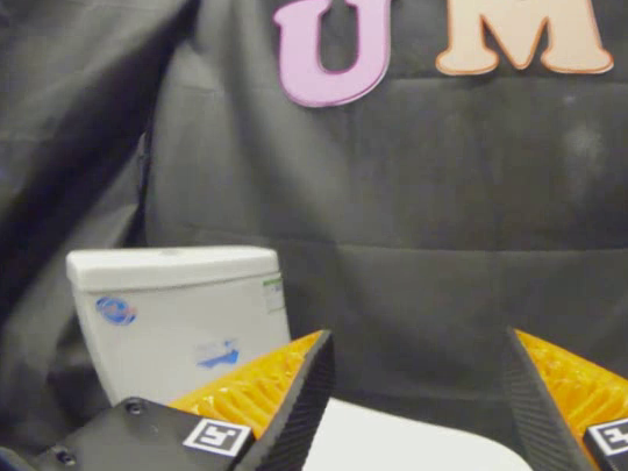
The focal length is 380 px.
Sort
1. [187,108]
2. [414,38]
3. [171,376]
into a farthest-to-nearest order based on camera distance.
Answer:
[187,108] → [414,38] → [171,376]

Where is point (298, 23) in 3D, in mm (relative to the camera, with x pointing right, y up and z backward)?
(-71, 547, -759)

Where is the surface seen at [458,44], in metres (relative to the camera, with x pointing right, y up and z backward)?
(0.254, 0.415, -0.597)

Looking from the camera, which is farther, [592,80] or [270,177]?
[270,177]

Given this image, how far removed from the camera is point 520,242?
2.076 ft

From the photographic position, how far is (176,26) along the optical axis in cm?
84.5

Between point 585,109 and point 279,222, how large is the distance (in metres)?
0.675

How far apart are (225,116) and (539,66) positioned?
708 millimetres

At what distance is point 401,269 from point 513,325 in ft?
0.850

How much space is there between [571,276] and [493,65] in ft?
1.618

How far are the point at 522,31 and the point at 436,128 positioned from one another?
11.13 inches

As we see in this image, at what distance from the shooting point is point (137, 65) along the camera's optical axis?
0.796m

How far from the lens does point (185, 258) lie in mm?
521

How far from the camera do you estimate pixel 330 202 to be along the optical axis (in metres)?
0.773

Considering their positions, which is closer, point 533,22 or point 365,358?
point 533,22

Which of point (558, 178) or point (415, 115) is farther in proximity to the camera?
point (415, 115)

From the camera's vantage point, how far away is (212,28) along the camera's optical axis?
86.5cm

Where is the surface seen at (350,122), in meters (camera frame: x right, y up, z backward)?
(0.067, 0.258, -0.734)

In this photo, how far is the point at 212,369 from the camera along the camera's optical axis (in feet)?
1.775

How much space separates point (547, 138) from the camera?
22.59 inches

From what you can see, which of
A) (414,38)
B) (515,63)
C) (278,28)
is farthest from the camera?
(278,28)

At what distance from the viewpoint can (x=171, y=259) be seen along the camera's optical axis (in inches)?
19.77

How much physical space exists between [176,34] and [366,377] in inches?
43.07
